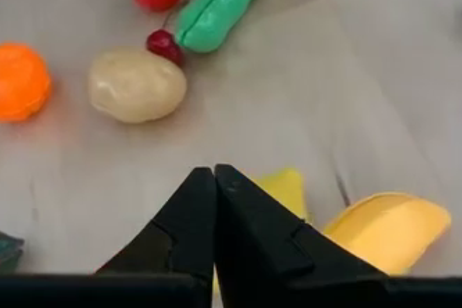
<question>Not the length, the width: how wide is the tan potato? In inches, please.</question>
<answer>Roughly 2.1 inches</answer>
